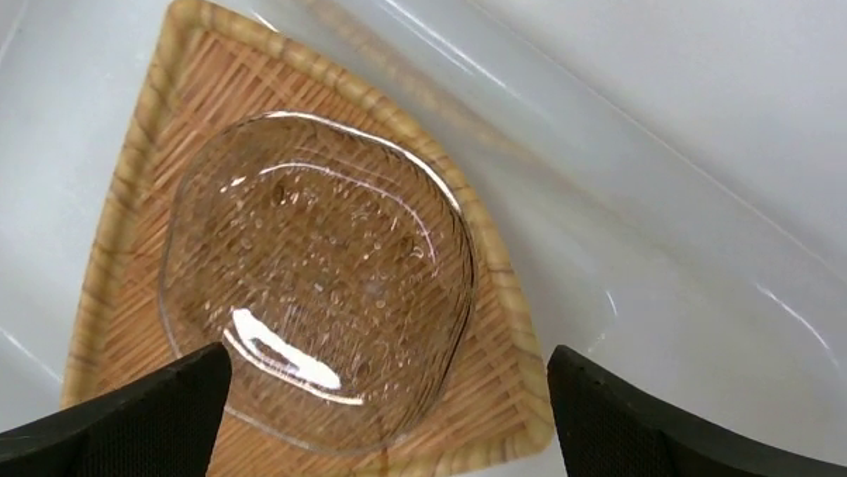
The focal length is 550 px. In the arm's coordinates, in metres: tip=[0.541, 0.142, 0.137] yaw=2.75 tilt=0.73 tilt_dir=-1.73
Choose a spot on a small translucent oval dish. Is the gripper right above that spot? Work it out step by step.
Small translucent oval dish: pixel (315, 296)
Where the gripper would land: (440, 296)
Offset right in the image ≈ -0.060 m
Offset up in the image ≈ -0.004 m
Image right, in the arm's axes = (cos(yaw), sin(yaw)) = (cos(2.75), sin(2.75)) = (-0.924, 0.382)
Image up, in the arm's axes = (-sin(yaw), cos(yaw)) = (-0.382, -0.924)
Move = offset right * image right + offset up * image up = -0.060 * (-0.924, 0.382) + (-0.004) * (-0.382, -0.924) = (0.057, -0.019) m
Goal = tip + move = (0.541, 0.142) + (0.057, -0.019) = (0.598, 0.123) m
Length of the move = sqrt(0.057^2 + (-0.019)^2) = 0.060 m
Lined up (within 0.02 m)? 0.060 >= 0.02, so no
